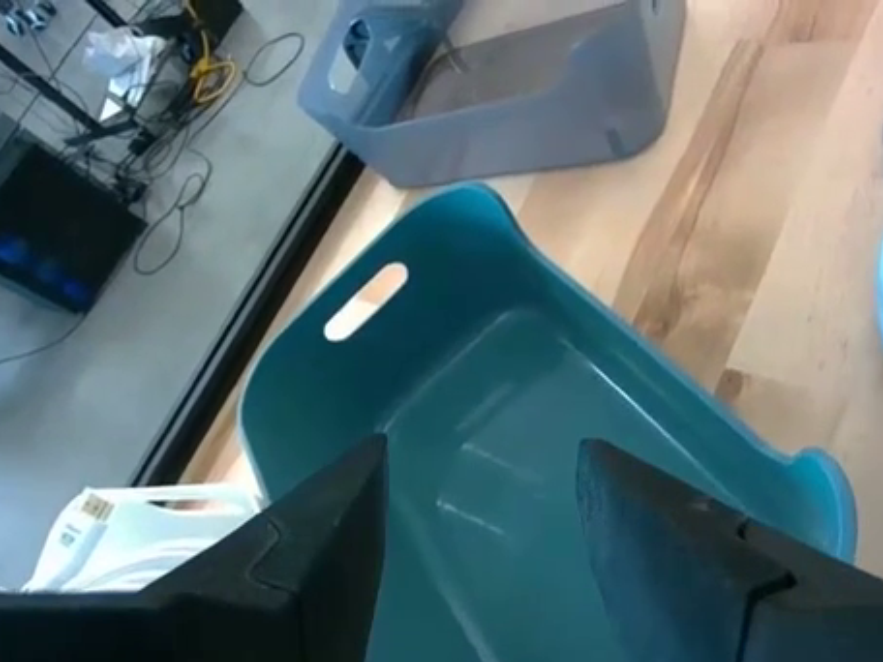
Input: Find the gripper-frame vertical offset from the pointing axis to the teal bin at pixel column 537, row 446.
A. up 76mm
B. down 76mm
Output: B.
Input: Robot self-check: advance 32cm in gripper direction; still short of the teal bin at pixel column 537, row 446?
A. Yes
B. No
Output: B.
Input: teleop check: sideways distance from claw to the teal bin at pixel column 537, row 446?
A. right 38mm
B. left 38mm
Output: A.
